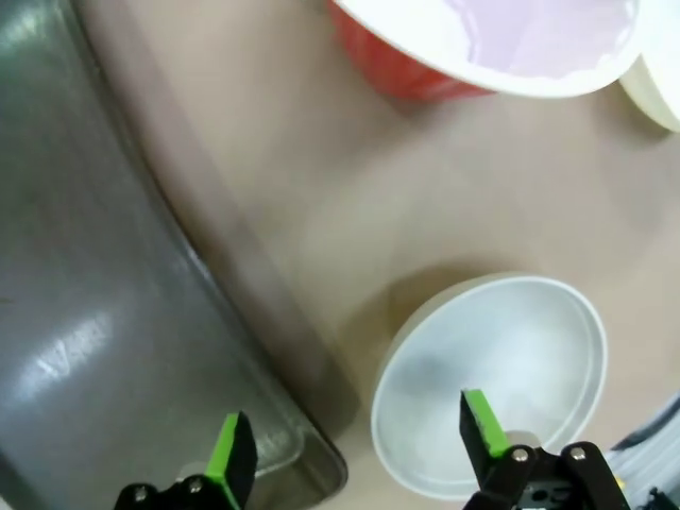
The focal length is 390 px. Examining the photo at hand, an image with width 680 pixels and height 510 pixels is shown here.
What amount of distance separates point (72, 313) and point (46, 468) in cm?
14.7

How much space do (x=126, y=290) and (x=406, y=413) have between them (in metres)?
0.15

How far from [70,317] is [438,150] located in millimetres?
208

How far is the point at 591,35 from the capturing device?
75mm

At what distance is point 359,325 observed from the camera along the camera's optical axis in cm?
18.3

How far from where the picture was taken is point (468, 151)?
169mm

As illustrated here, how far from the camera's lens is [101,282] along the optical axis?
16.9 centimetres

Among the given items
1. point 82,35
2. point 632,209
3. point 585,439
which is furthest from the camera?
point 585,439

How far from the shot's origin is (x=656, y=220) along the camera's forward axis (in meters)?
0.18

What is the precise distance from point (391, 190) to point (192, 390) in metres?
0.14

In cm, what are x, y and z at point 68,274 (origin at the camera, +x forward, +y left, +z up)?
(16.8, 14.2, -0.7)

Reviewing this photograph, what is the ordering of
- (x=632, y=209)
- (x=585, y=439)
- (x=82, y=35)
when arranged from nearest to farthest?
(x=82, y=35) → (x=632, y=209) → (x=585, y=439)

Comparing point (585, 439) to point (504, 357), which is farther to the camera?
point (585, 439)

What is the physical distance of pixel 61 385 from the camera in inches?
7.11

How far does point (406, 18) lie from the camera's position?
0.15m

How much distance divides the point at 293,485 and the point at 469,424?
121mm

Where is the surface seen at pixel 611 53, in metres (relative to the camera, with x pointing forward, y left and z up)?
(0.066, -0.065, 0.050)

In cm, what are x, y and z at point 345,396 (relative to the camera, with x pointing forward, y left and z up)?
(19.1, -0.3, -7.0)

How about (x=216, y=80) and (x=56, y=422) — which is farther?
(x=56, y=422)

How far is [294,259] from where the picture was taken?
0.574 ft

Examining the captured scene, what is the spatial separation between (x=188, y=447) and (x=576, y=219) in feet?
0.82

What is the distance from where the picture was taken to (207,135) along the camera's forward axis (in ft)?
0.53

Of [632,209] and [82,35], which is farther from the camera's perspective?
[632,209]
